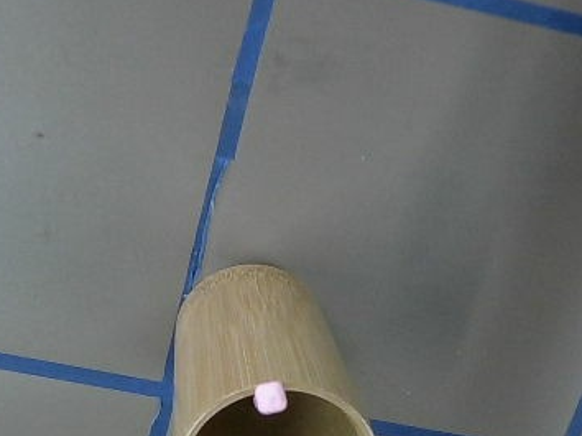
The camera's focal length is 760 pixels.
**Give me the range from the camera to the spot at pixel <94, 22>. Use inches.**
Its depth is about 14.1 in.

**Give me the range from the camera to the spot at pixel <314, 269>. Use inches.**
Its depth is about 16.2 in.

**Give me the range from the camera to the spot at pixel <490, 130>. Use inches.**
Its depth is about 15.7 in.

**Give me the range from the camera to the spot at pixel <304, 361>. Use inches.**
Its depth is about 12.2 in.

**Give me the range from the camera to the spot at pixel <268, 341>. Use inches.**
Its depth is about 12.7 in.

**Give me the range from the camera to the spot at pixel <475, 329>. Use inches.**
Its depth is about 17.0 in.

